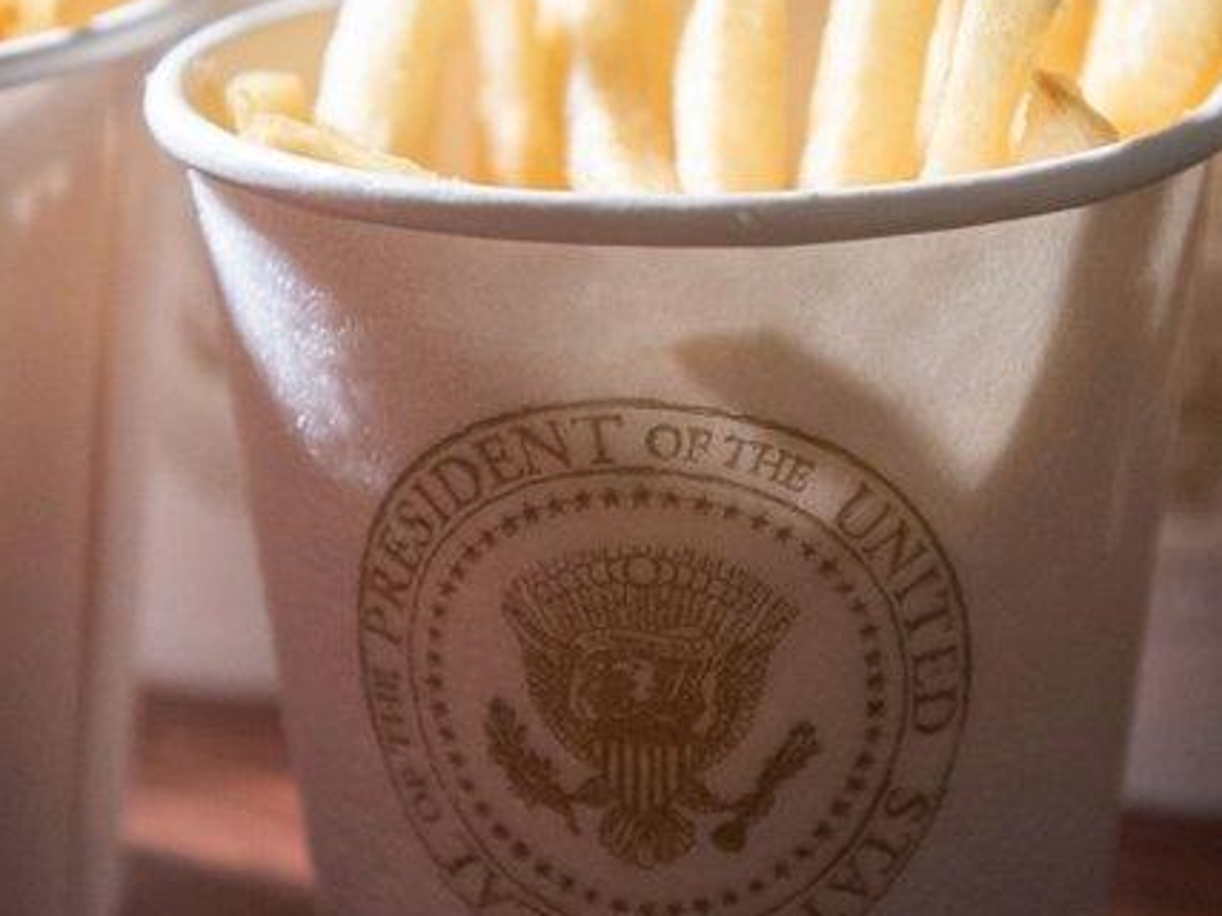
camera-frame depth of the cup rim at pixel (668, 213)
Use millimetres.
The z-distance from the camera to the cup rim at pixel (668, 213) is 335 millimeters.
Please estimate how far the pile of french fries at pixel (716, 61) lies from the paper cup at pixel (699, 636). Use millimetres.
distance from the pile of french fries at pixel (716, 61) to the paper cup at pixel (699, 636) is roughly 44 millimeters
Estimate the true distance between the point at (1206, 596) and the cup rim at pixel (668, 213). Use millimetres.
The point at (1206, 596) and the cup rim at pixel (668, 213) are 114 millimeters apart.
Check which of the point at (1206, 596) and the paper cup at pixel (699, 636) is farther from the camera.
Given the point at (1206, 596) and the paper cup at pixel (699, 636), the farther one from the lens is the point at (1206, 596).
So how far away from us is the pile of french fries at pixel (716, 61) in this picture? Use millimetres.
Looking through the camera, the pile of french fries at pixel (716, 61) is about 365 millimeters away.
